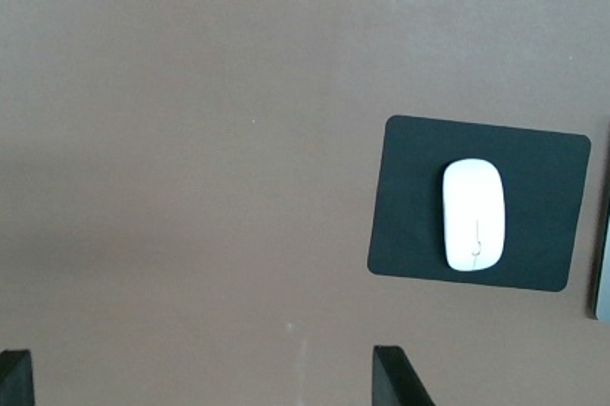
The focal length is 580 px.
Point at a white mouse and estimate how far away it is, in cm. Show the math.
Location: (473, 214)
Edge pixels: (473, 159), (473, 270)
Size in pixels = 270 - 159 = 111 px
Real size ≈ 10.9 cm
Depth = focal length · real size / size in pixels = 580 · 10.9 / 111 = 57.0 cm
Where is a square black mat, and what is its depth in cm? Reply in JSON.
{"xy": [409, 211], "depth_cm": 57.4}
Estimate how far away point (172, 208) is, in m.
0.571
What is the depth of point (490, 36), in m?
0.553
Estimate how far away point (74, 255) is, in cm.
57.6
